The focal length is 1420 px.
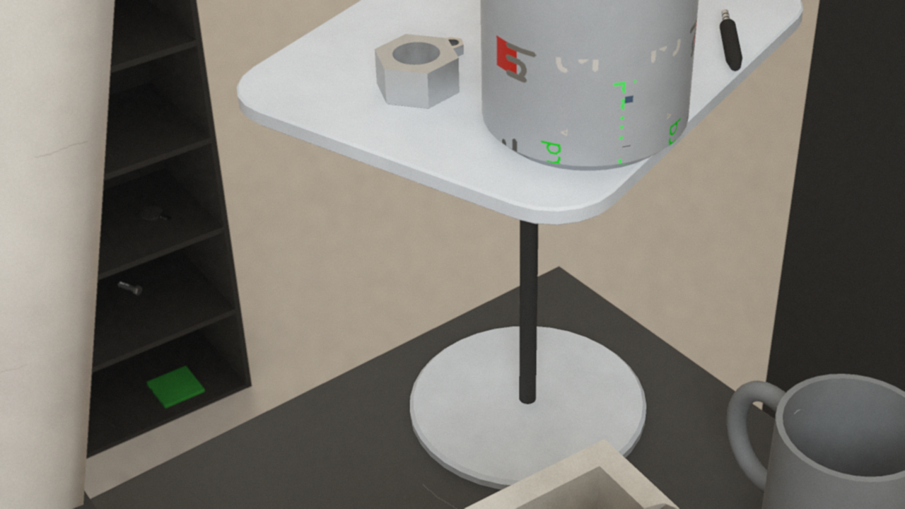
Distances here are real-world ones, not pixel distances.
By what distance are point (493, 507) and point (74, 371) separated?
168mm

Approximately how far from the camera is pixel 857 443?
0.67m

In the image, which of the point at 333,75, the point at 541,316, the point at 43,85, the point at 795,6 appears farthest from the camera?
the point at 541,316

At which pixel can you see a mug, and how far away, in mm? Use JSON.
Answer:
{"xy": [829, 436], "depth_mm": 675}

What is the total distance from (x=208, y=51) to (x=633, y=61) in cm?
244.8

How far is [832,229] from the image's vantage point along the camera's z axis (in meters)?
1.01

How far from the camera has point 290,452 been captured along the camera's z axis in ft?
2.47

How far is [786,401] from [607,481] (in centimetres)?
11.6

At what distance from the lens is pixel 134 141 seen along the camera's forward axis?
70.68 inches

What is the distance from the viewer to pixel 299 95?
1.995 ft

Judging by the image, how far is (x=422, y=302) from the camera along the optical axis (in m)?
2.20

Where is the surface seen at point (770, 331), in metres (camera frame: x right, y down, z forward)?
(0.475, 0.115, 2.122)

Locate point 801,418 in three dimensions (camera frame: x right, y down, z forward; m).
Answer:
(0.163, 0.076, 0.662)

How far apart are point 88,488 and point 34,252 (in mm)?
1494

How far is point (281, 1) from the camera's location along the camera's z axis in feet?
10.03

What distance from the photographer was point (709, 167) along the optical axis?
2.49 m

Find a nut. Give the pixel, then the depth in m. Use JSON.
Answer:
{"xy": [417, 71], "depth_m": 0.588}

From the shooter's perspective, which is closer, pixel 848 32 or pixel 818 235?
pixel 848 32
